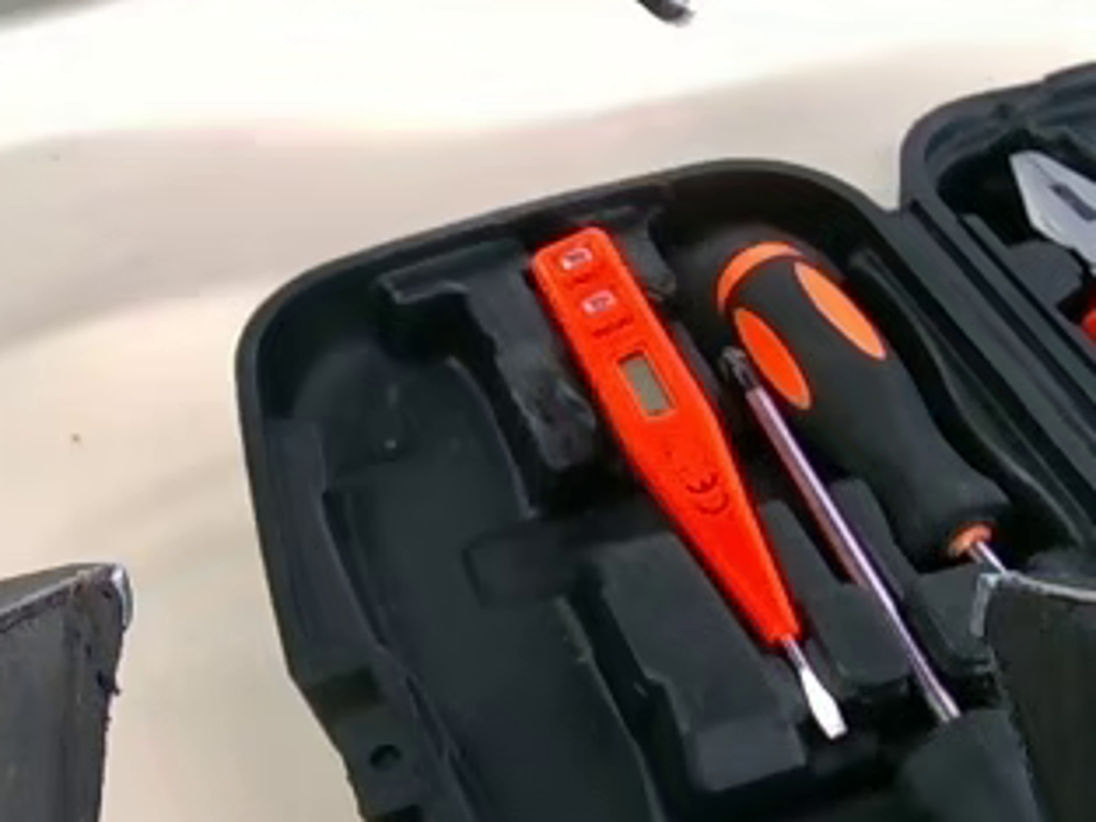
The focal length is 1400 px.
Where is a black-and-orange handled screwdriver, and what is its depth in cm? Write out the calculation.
Pixel: (765, 288)
Edge pixels: (807, 438), (897, 354)
Span in pixels = sqrt((897 - 807)^2 + (438 - 354)^2) = 123 px
Real span: about 2.3 cm
Distance from the camera = focal length * real span / span in pixels = 1400 * 2.3 / 123 = 26.2 cm
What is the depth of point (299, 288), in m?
0.276
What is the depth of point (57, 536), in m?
0.282
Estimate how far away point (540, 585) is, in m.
0.249
